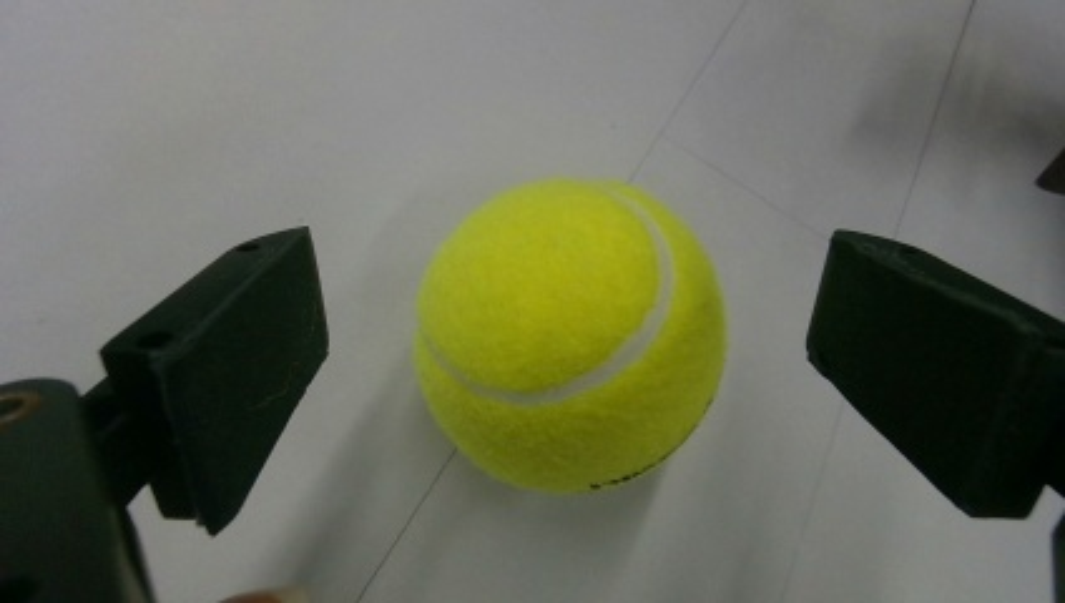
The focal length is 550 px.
**Question:** Does the tennis ball surpass 0.95 inches in width? Answer yes or no.
**Answer:** Yes

